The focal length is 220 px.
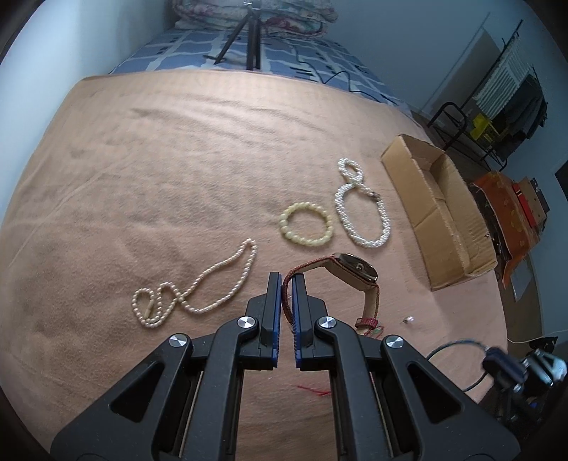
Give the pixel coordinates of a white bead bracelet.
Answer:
(360, 213)

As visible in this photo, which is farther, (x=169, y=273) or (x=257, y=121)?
(x=257, y=121)

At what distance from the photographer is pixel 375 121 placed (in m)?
0.442

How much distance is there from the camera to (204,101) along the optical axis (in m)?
0.308

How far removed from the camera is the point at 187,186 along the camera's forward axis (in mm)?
226

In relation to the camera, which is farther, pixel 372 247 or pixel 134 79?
pixel 134 79

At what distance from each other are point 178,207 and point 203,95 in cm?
23.6

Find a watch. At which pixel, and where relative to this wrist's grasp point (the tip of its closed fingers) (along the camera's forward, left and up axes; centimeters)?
(351, 271), offset (-0.8, -4.0, 0.7)

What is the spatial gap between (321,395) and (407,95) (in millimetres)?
2240

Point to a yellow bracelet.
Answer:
(306,229)

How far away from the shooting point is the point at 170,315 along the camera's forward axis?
0.528 feet

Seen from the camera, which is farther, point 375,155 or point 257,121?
point 375,155

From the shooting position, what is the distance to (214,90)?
1.095 ft

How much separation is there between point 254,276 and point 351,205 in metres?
0.160

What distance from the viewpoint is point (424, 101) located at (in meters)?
1.587

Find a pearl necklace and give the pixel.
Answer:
(199, 287)

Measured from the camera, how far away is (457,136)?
128.9cm

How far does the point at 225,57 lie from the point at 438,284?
67.8 cm

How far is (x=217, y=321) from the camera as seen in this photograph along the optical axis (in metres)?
0.171

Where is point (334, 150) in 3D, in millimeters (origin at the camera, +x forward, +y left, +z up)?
(331, -80, 117)

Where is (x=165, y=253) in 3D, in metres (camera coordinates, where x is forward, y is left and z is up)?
(0.185, 0.112, -0.028)
